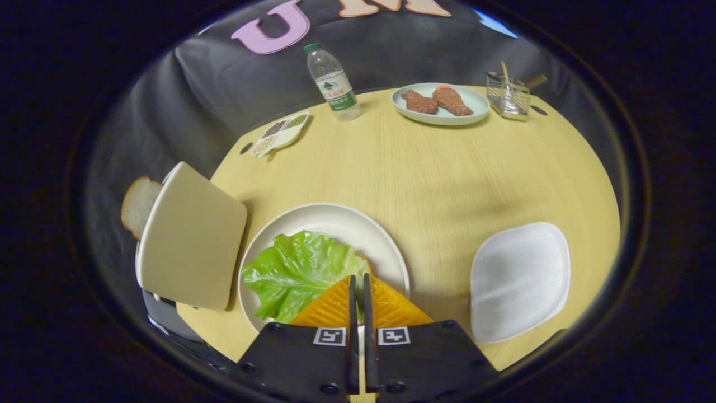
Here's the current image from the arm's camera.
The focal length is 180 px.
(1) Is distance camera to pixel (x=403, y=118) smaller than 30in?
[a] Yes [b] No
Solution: a
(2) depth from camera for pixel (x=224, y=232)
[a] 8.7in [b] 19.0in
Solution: a
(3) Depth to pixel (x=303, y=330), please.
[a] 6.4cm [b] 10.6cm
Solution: a
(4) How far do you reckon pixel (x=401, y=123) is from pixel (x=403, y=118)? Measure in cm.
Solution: 2.5cm
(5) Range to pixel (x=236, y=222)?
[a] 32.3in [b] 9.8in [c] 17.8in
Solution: b
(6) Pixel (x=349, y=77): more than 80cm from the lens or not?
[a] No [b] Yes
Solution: a
